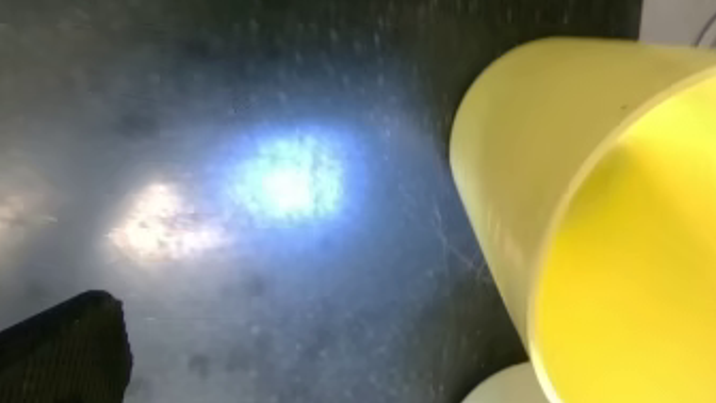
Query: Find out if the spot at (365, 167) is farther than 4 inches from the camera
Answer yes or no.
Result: yes
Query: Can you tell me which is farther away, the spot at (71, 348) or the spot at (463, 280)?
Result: spot at (463, 280)
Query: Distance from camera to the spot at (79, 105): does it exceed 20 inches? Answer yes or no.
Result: no
